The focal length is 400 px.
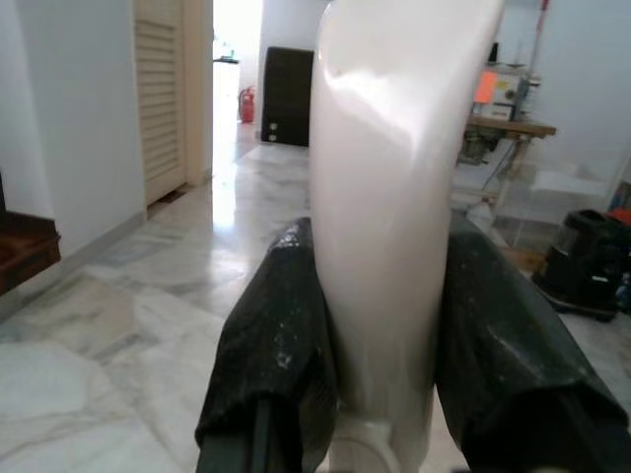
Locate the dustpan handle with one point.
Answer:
(394, 197)

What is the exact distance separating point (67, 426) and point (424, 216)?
111.4 cm

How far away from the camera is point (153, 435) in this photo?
897mm

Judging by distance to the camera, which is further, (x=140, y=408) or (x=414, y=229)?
(x=140, y=408)

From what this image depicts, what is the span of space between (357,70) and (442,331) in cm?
4.3

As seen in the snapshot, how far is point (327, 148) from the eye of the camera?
0.060m

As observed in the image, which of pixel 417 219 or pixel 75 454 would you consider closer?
pixel 417 219

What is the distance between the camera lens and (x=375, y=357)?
0.212 ft

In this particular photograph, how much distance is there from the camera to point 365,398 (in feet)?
0.223

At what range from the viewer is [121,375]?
1.030 m

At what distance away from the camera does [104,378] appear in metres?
1.013

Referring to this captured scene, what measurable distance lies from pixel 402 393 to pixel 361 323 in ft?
0.053

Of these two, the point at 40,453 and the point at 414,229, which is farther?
the point at 40,453

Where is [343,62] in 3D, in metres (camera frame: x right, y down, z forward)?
(0.003, -0.025, 0.061)

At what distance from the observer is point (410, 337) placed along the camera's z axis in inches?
2.51

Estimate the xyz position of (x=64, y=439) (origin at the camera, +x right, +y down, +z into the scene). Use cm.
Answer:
(-56.0, 46.1, 86.2)

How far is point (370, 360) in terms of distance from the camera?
6.5cm
